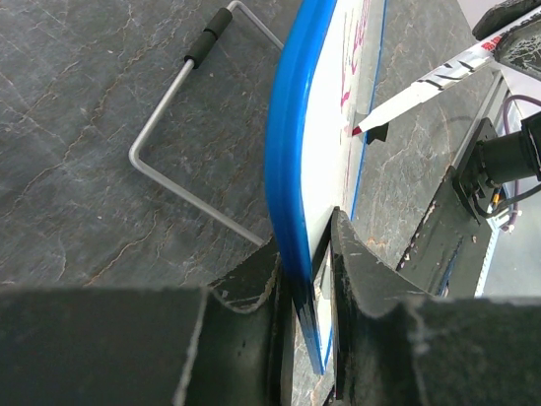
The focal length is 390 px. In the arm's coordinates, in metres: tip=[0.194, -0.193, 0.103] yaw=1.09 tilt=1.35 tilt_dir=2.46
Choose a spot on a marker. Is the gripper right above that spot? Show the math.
Marker: at (471, 60)
Where the gripper would land: (198, 256)
Gap right in the picture ≈ 0.043 m
Gap up in the picture ≈ 0.067 m
Picture right, in the arm's axes = (cos(yaw), sin(yaw)) = (cos(1.09), sin(1.09)) = (0.462, 0.887)
Picture up, in the arm's axes = (-sin(yaw), cos(yaw)) = (-0.887, 0.462)
Move = gap right · picture right + gap up · picture up = 0.043 · (0.462, 0.887) + 0.067 · (-0.887, 0.462) = (-0.040, 0.069) m
Goal = tip + move = (0.194, -0.193) + (-0.040, 0.069) = (0.154, -0.124) m
Distance to move = √((-0.040)² + 0.069²) = 0.080 m
Lined up (within 0.02 m)? 0.080 ≥ 0.02, so no
